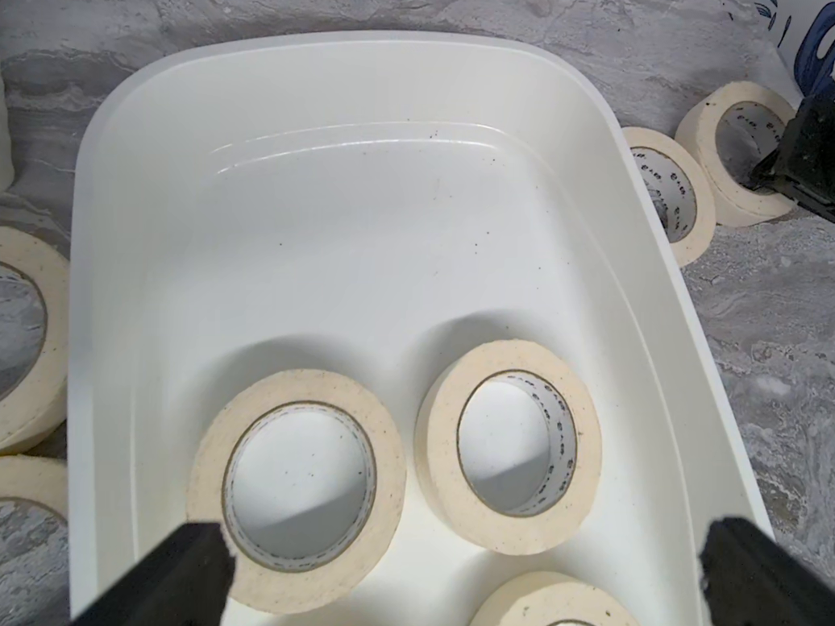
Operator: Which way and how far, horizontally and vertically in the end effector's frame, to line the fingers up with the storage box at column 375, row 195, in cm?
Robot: 6.7 cm to the left, 6.0 cm down
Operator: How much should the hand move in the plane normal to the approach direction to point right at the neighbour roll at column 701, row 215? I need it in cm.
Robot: 19.1 cm to the right, 8.7 cm down
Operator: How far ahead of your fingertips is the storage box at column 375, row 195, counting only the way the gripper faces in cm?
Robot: Approximately 31.2 cm
